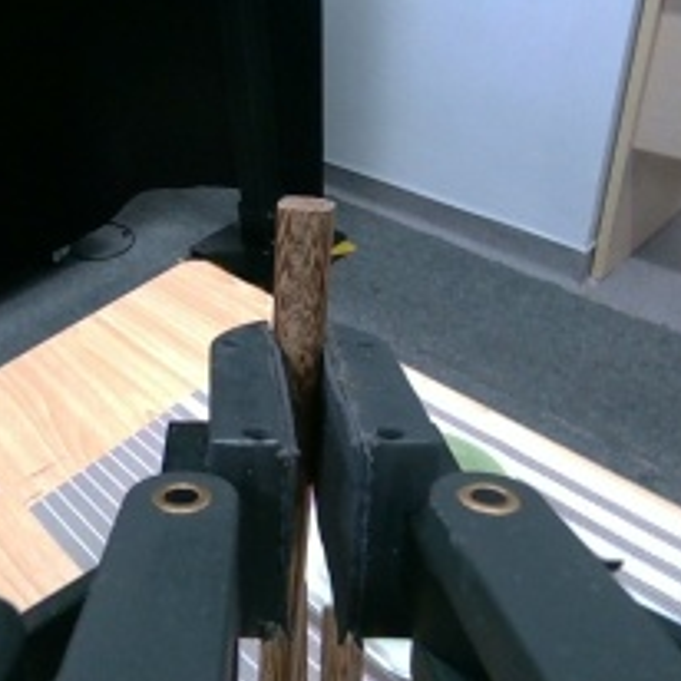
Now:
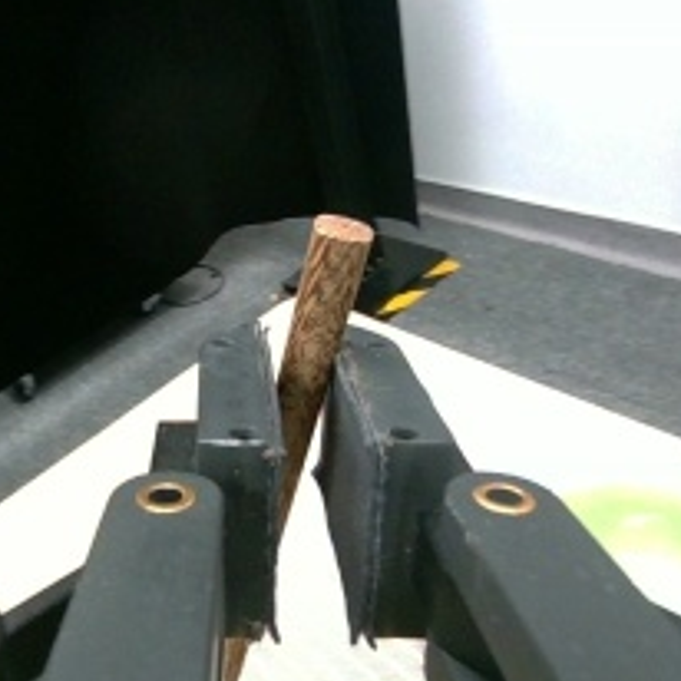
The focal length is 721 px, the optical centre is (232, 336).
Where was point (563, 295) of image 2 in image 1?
[443, 285]
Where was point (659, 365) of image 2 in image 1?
[514, 354]
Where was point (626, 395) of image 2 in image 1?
[483, 377]
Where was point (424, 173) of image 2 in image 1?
[332, 158]
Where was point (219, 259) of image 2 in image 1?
[132, 218]
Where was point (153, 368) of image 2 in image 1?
[57, 318]
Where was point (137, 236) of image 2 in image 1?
[51, 188]
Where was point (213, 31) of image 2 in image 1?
out of view
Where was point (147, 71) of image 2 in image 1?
[75, 26]
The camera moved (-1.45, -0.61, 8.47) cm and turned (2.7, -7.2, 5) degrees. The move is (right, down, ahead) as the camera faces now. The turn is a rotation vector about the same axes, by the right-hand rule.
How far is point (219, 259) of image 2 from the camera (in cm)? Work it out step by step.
Match in image 1: (132, 218)
Lens distortion: small
Corrected for the turn = (132, 218) rotated by (-2.7, 7.2, -5) degrees = (215, 259)
Parallax in x = 215 - 219 = -4 px, too small to triangulate
Depth ≈ 202.0 cm
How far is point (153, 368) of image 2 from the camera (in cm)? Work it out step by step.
Match in image 1: (57, 318)
Lens distortion: small
Corrected for the turn = (57, 318) rotated by (-2.7, 7.2, -5) degrees = (151, 363)
Parallax in y = 363 - 368 = -5 px, too small to triangulate
Depth ≈ 169.8 cm
